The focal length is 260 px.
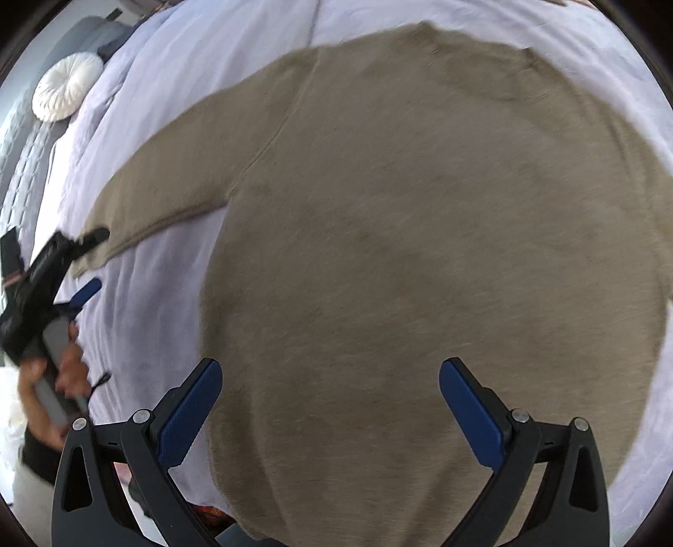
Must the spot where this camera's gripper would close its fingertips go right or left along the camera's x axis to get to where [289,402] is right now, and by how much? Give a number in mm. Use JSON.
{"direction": "left", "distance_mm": 29}

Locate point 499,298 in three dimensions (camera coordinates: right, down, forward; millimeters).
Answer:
(95, 7, 124)

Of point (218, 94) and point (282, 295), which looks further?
point (218, 94)

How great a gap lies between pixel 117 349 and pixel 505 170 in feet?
1.33

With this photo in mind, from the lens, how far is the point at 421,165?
0.14 metres

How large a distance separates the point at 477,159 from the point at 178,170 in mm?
257

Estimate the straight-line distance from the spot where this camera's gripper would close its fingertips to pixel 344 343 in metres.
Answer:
0.02

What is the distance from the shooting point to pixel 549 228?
11.2cm

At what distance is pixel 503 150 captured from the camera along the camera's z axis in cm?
12.7

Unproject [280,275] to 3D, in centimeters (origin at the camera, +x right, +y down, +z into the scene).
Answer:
(-3.2, -0.6, 16.3)

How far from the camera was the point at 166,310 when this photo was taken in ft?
0.64

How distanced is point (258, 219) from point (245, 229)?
1.2 centimetres

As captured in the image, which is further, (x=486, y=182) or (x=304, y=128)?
(x=304, y=128)

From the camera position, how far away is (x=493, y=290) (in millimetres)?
125

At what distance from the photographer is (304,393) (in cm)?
15.7

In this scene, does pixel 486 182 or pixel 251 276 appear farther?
pixel 251 276

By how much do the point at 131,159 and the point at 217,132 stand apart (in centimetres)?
15.7

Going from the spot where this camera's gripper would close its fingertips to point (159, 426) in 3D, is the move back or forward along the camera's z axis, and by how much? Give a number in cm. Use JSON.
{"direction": "back", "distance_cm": 7.2}

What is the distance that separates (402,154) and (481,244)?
0.08 m

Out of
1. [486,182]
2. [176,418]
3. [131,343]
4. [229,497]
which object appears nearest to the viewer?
[176,418]

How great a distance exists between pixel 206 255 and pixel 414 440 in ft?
0.66

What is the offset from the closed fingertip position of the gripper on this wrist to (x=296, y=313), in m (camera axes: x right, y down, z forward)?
(-0.022, -0.019, 0.030)

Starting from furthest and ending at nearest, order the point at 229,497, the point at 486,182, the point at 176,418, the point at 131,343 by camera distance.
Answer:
the point at 131,343 > the point at 229,497 > the point at 486,182 > the point at 176,418

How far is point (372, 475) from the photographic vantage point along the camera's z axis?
0.14 meters

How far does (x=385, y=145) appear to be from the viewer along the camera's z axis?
0.15m

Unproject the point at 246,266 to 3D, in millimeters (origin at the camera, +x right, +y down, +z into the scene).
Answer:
(-57, -13, 171)

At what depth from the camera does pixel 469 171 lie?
5.32 inches
